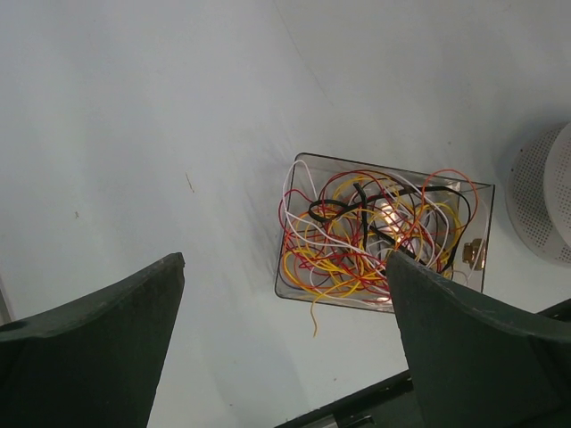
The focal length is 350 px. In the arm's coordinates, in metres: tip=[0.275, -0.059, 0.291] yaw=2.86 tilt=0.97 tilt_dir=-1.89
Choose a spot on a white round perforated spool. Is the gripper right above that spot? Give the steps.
White round perforated spool: at (532, 223)
Going straight down, the gripper lands at: (274, 250)
Gap right in the image ≈ 0.317 m
Gap up in the image ≈ 0.033 m
Image right, in the arm's axes = (cos(yaw), sin(yaw)) = (cos(2.86), sin(2.86)) = (-0.961, 0.278)
Image up, in the arm's axes = (-sin(yaw), cos(yaw)) = (-0.278, -0.961)
Move = gap right * image right + gap up * image up = 0.317 * (-0.961, 0.278) + 0.033 * (-0.278, -0.961) = (-0.314, 0.056) m
Goal = tip + move = (0.275, -0.059) + (-0.314, 0.056) = (-0.039, -0.003) m
Length of the move = sqrt((-0.314)^2 + 0.056^2) = 0.319 m
Lined up (within 0.02 m)? 0.319 >= 0.02, so no
